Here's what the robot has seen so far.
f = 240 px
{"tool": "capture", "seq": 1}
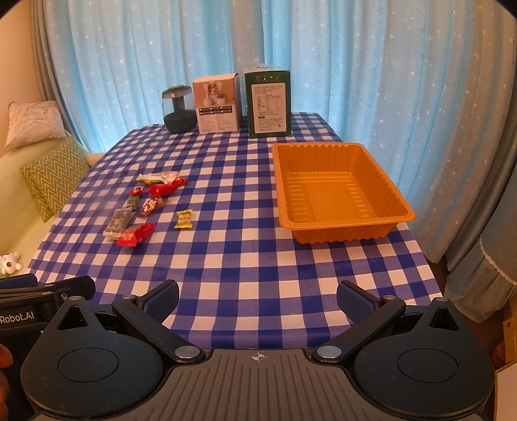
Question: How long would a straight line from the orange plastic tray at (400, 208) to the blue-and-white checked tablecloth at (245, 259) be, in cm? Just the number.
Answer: 26.4

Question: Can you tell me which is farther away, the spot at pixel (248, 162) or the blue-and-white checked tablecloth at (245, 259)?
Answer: spot at pixel (248, 162)

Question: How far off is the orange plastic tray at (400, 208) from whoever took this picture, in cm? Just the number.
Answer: 34.3

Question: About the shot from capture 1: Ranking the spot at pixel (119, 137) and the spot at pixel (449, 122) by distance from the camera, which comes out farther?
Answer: spot at pixel (119, 137)

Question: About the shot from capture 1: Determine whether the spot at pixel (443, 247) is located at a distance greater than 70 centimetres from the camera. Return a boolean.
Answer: True

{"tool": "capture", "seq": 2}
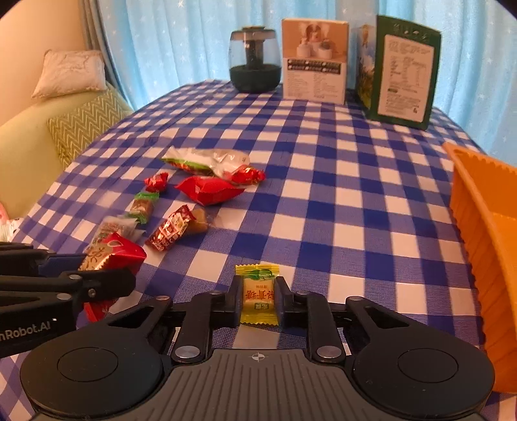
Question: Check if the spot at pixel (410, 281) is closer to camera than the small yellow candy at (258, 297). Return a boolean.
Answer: False

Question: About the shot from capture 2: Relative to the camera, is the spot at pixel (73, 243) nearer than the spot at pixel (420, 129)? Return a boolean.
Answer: True

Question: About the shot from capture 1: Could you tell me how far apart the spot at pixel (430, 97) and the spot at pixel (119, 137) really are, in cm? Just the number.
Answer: 164.0

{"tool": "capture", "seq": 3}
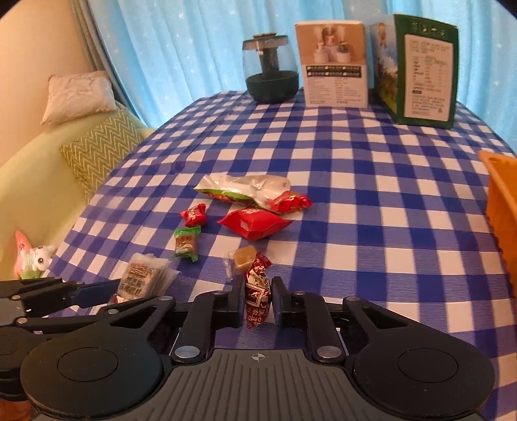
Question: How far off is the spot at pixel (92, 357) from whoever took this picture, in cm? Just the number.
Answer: 4.6

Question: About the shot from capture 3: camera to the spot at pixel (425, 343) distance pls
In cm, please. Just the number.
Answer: 5.1

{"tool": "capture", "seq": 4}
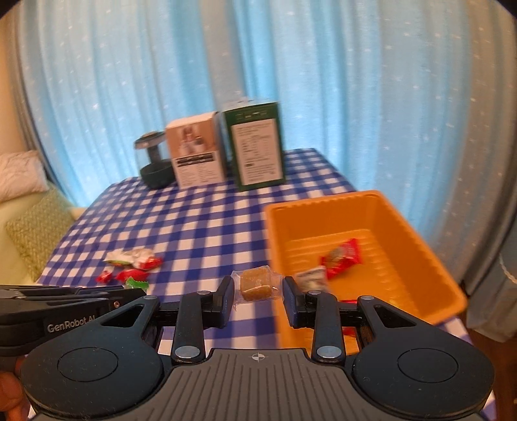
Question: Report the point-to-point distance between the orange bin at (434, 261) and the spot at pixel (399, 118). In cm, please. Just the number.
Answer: 65.8

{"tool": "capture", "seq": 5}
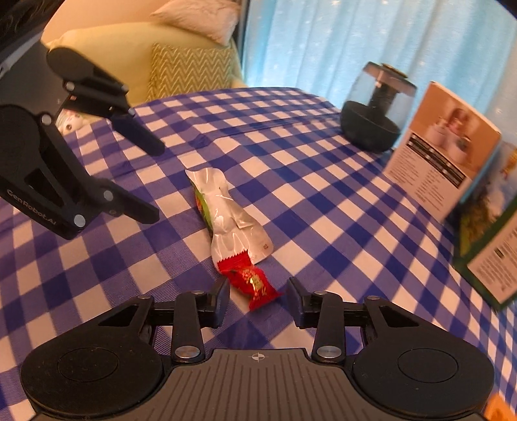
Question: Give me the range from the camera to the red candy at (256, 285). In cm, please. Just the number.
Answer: 16.2

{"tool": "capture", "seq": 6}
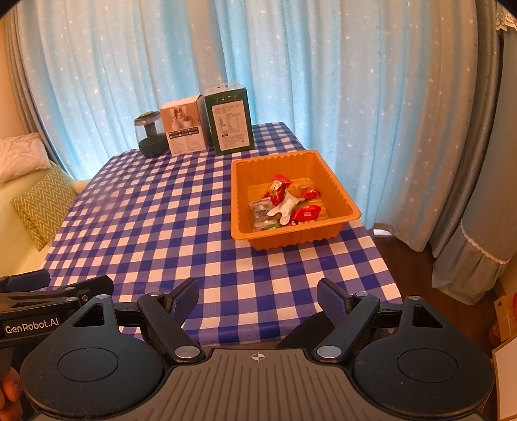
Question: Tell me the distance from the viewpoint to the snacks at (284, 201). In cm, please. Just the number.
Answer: 48.2

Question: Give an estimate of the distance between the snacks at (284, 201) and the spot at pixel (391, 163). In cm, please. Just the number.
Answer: 86.8

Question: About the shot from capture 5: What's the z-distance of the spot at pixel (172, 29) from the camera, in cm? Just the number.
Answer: 84.6

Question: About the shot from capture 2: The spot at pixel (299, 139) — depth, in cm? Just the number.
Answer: 32.4

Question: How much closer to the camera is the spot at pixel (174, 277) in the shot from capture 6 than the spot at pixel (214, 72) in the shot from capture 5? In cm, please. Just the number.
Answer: 56.0

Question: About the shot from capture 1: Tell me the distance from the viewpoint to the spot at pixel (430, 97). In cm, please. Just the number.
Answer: 70.8

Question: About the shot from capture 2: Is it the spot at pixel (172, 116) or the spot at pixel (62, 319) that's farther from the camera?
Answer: spot at pixel (172, 116)

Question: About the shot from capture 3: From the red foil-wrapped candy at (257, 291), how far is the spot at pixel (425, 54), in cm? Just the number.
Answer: 42.3

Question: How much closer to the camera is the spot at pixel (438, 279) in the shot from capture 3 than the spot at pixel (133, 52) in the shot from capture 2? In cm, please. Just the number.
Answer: 76.4

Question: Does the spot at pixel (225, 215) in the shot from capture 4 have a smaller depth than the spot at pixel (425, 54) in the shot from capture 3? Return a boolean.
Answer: False

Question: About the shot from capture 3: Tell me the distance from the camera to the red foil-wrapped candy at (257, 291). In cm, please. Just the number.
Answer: 12.7

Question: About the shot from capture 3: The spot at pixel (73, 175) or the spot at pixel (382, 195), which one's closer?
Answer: spot at pixel (382, 195)

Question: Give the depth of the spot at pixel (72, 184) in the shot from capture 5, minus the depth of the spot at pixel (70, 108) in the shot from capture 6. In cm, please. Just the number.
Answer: -91.6

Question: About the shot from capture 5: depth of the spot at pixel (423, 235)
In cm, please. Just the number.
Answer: 27.1

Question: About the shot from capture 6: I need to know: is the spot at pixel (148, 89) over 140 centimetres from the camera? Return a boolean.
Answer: False

